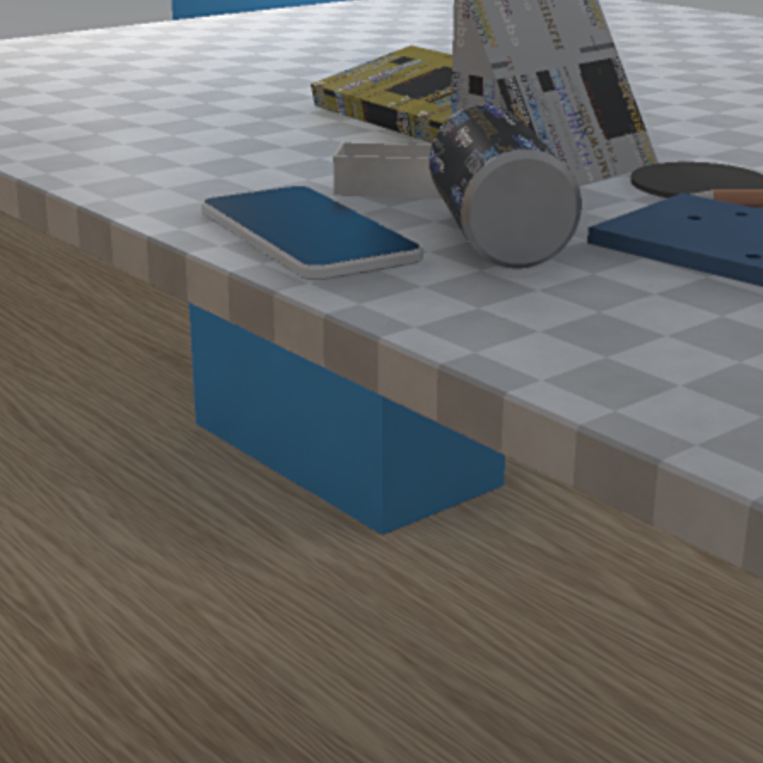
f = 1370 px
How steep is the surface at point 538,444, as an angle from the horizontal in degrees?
90
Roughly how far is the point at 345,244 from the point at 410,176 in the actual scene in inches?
5.2
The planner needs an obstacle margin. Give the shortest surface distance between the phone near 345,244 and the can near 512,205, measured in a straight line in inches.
0.9
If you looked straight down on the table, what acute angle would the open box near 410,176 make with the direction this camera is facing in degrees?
84
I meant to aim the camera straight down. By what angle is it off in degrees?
67
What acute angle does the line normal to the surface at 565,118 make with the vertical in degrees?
59
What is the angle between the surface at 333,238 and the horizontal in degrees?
0
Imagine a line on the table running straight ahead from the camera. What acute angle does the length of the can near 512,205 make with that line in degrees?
7
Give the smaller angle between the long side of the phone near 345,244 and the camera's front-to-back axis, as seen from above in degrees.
29
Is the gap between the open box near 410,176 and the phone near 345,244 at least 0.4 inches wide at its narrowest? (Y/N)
Y
